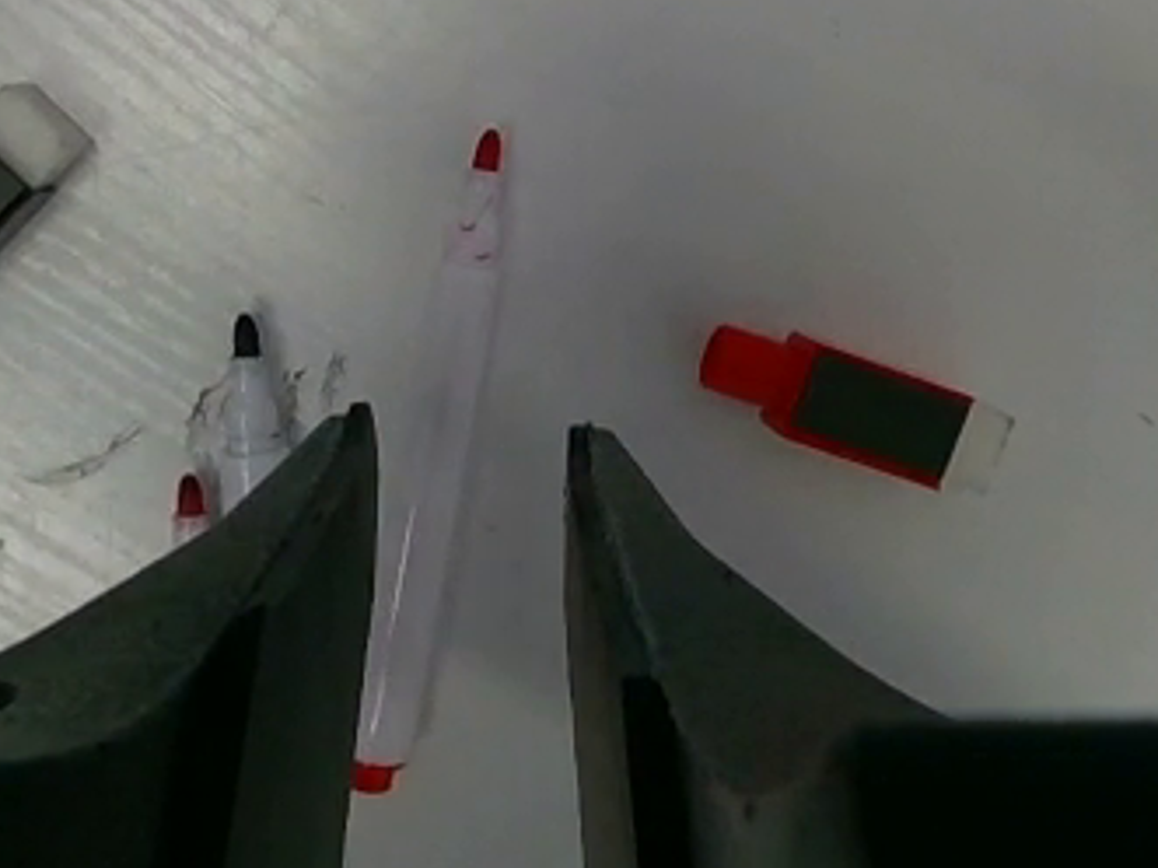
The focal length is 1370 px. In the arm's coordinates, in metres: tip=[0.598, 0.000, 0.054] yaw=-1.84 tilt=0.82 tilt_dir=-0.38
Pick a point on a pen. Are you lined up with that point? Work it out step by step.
Pen: at (418, 523)
Where the gripper would land if it went straight down: (454, 405)
Offset right in the picture ≈ -0.005 m
Offset up in the picture ≈ -0.016 m
Picture right, in the arm's axes = (cos(yaw), sin(yaw)) = (cos(-1.84), sin(-1.84)) = (-0.266, -0.964)
Picture up, in the arm's axes = (-sin(yaw), cos(yaw)) = (0.964, -0.266)
Move = offset right × picture right + offset up × picture up = -0.005 × (-0.266, -0.964) + (-0.016) × (0.964, -0.266) = (-0.014, 0.009) m
New position = tip + move = (0.598, 0.000) + (-0.014, 0.009) = (0.584, 0.009) m
Length of the move = √((-0.014)² + 0.009²) = 0.017 m
Lined up (within 0.02 m)? 0.017 < 0.02, so yes
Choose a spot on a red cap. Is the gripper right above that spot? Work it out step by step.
Red cap: at (746, 365)
Where the gripper would land if it went straight down: (454, 405)
Offset right in the picture ≈ 0.038 m
Offset up in the picture ≈ 0.006 m
Picture right, in the arm's axes = (cos(yaw), sin(yaw)) = (cos(-1.84), sin(-1.84)) = (-0.266, -0.964)
Picture up, in the arm's axes = (-sin(yaw), cos(yaw)) = (0.964, -0.266)
Move = offset right × picture right + offset up × picture up = 0.038 × (-0.266, -0.964) + 0.006 × (0.964, -0.266) = (-0.004, -0.038) m
New position = tip + move = (0.598, 0.000) + (-0.004, -0.038) = (0.594, -0.038) m
Length of the move = √((-0.004)² + (-0.038)²) = 0.038 m
Lined up (within 0.02 m)? 0.038 ≥ 0.02, so no
